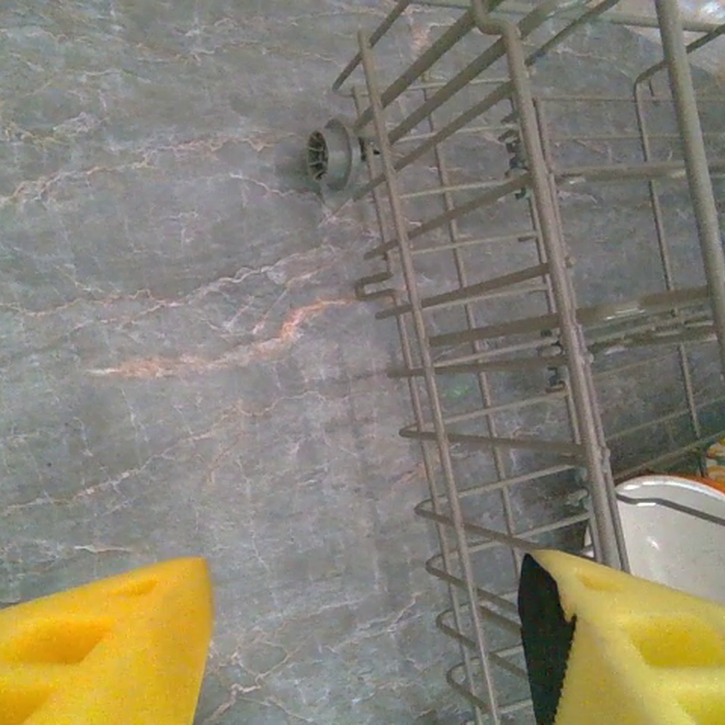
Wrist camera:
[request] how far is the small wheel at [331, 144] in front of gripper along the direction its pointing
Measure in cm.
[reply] About 24 centimetres, forward only.
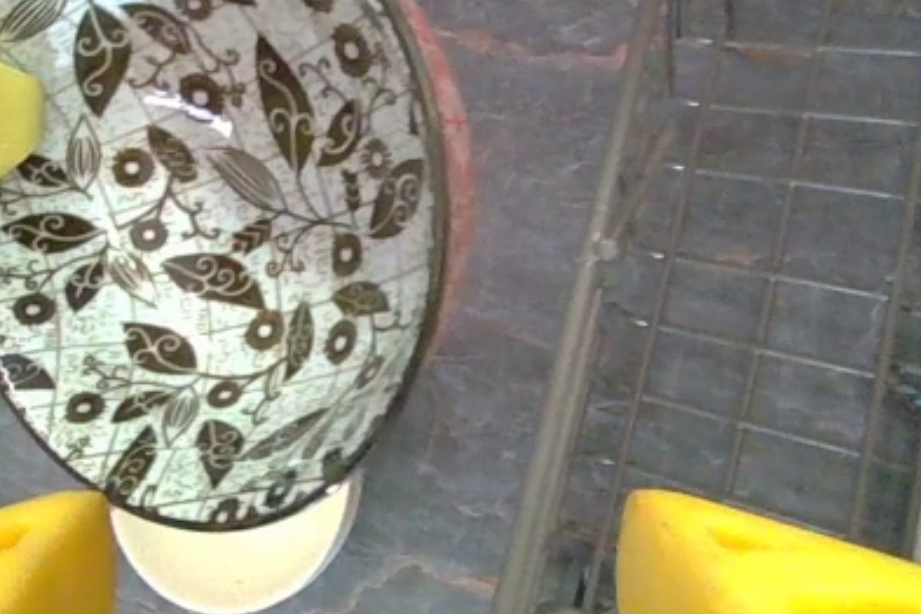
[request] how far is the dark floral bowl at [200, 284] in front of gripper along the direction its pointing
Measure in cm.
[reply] About 10 centimetres, forward only.
